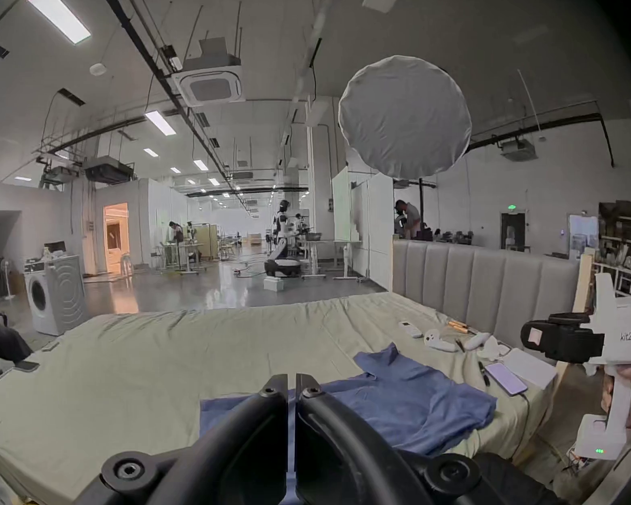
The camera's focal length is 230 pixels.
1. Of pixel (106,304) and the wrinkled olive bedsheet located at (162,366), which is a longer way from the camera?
Depth comparison of pixel (106,304) and the wrinkled olive bedsheet located at (162,366): the farther is pixel (106,304).
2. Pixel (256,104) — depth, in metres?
Pixel (256,104) has a depth from the camera of 5.86 m.
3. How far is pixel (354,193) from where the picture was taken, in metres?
The photo places pixel (354,193) at a depth of 4.53 m.
